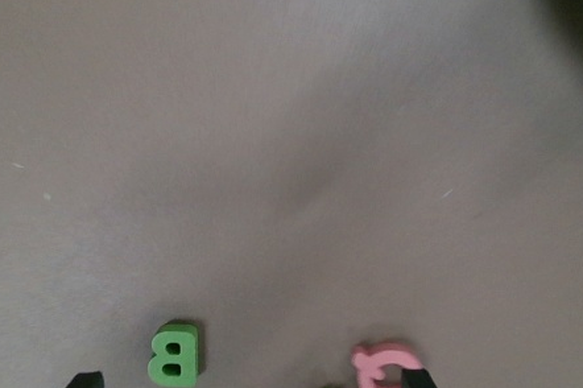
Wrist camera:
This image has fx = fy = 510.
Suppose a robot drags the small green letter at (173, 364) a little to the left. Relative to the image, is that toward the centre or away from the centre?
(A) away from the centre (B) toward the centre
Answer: A
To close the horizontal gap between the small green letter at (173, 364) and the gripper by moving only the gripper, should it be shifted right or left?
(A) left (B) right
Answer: A
